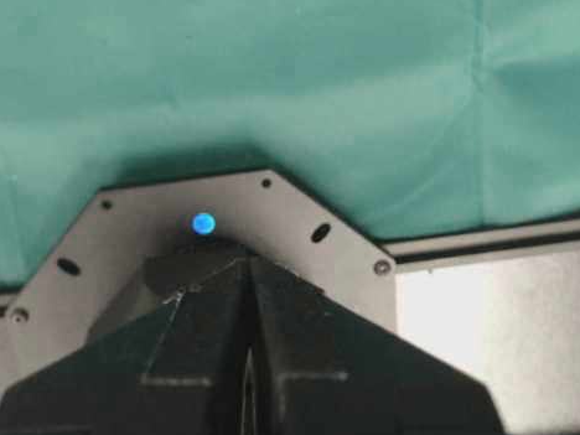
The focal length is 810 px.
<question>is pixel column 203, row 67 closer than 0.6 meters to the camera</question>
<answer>Yes</answer>
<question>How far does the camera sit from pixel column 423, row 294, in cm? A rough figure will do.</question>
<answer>Approx. 35 centimeters</answer>
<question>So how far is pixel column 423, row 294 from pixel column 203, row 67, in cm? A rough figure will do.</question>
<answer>Approx. 14 centimeters</answer>
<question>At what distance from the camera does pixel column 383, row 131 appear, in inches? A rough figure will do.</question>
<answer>Approx. 12 inches</answer>
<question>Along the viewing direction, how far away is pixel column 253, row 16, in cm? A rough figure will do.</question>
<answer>Approx. 28 centimeters</answer>
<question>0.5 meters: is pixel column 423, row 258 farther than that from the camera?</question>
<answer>No</answer>
